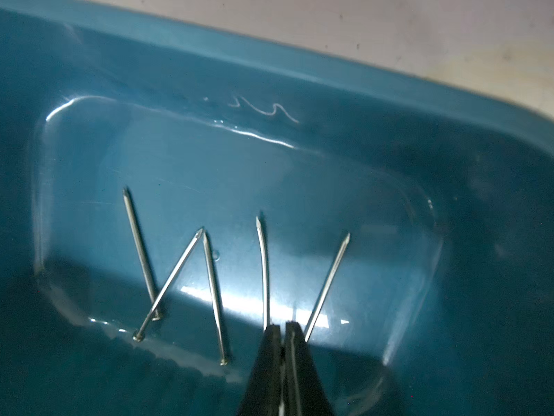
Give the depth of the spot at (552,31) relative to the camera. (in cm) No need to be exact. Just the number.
9
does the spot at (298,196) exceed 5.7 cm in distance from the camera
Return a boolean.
True
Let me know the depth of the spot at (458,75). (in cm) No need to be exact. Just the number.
10
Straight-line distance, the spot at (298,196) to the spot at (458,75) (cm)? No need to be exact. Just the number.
9
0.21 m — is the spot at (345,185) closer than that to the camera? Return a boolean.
True
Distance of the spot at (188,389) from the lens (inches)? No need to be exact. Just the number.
5
